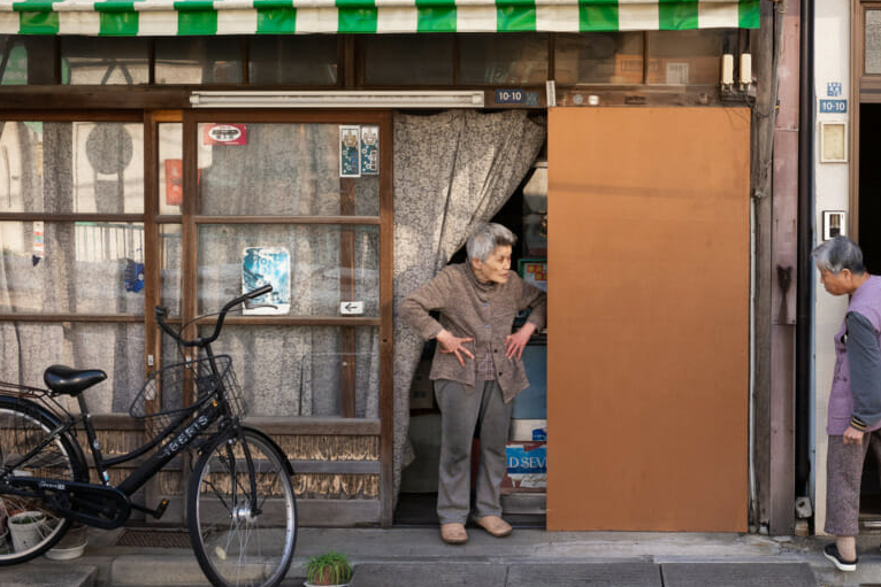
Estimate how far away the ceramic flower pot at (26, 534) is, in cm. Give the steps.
Edge pixels: (8, 525), (50, 525)
Actual span ≈ 24.3 cm
Span in the image = 50 − 8 = 42 px
Focal length ≈ 1030 px
Distance from the camera = focal length × actual span ÷ span in the image = 1030 × 24.3 ÷ 42 = 595.9 cm
